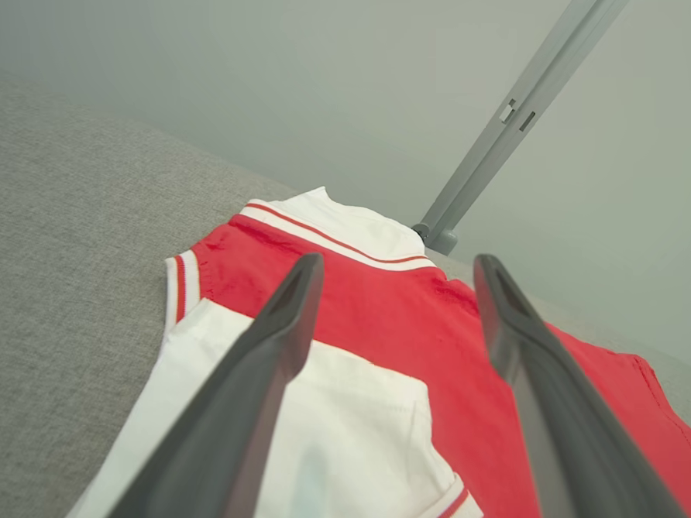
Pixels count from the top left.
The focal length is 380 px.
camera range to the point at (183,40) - 53 cm.
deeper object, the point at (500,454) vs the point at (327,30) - The point at (327,30).
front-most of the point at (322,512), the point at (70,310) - The point at (322,512).
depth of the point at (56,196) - 22 cm.
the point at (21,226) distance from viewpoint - 19 cm.
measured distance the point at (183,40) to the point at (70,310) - 50 cm.
